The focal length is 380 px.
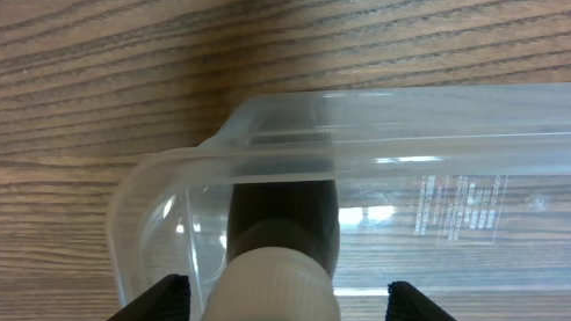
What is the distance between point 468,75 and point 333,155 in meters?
0.068

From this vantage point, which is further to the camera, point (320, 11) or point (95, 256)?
point (95, 256)

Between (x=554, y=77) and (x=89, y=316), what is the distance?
27.2 centimetres

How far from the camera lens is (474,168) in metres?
0.178

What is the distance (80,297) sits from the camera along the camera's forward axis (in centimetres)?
21.5

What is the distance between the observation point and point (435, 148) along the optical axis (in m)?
0.175

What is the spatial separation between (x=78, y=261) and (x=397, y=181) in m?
0.175

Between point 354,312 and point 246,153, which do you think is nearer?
point 246,153

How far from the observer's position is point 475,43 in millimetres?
157

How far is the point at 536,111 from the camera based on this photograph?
16.7cm

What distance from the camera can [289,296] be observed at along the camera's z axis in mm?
71

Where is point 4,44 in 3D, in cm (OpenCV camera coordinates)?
(-12.2, -5.0, 16.2)

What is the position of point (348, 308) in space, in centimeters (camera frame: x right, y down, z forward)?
(3.6, 8.5, 21.4)

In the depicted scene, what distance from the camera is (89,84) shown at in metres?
0.168

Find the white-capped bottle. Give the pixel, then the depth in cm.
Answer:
(268, 301), 7.0 cm

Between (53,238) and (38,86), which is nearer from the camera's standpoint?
(38,86)

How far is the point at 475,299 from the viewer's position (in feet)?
0.685

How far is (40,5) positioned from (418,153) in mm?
177
